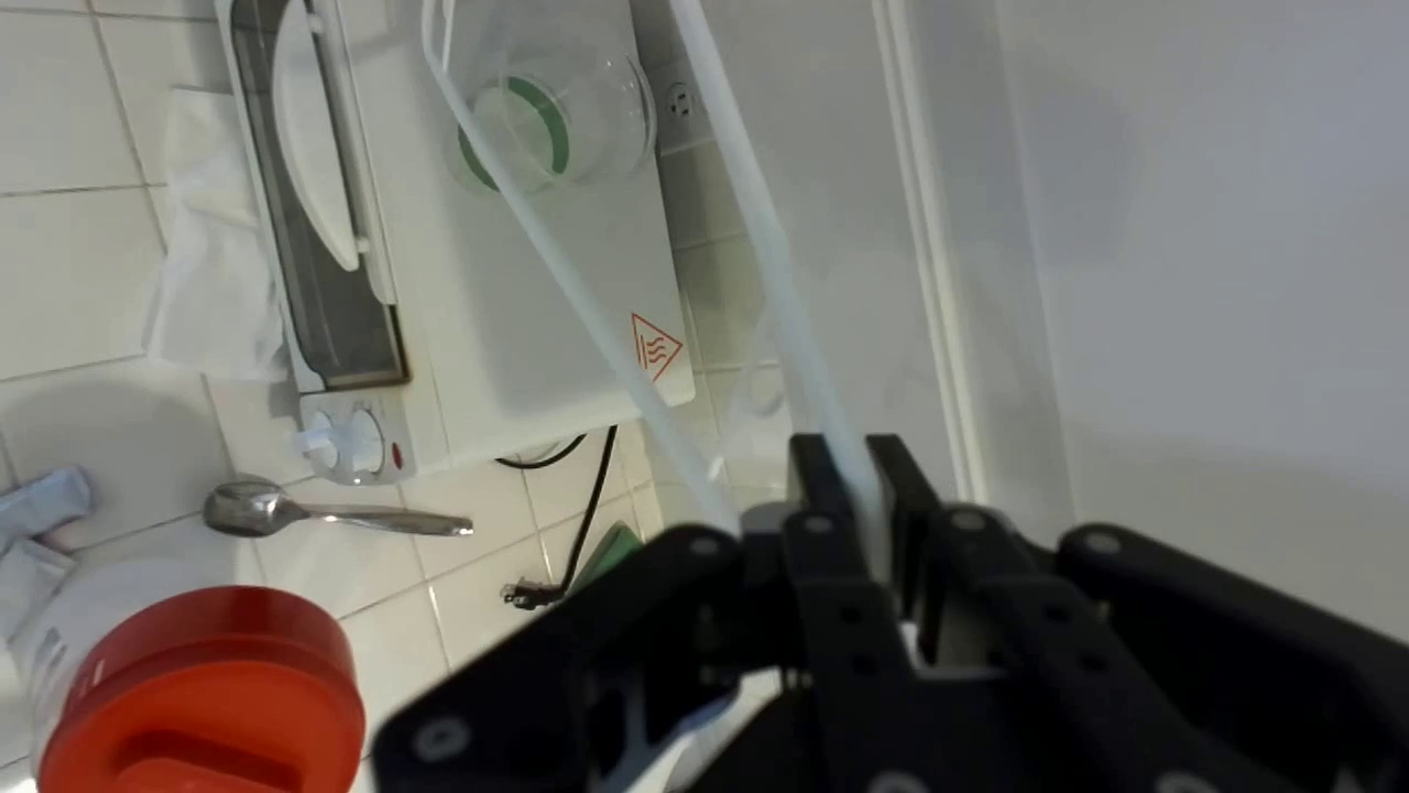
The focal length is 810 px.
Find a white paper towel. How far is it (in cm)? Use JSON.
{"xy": [213, 323], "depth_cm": 55.5}
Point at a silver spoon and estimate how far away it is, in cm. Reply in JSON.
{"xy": [251, 508], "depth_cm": 55.5}
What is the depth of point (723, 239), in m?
0.673
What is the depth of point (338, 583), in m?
0.617
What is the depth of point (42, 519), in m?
0.493
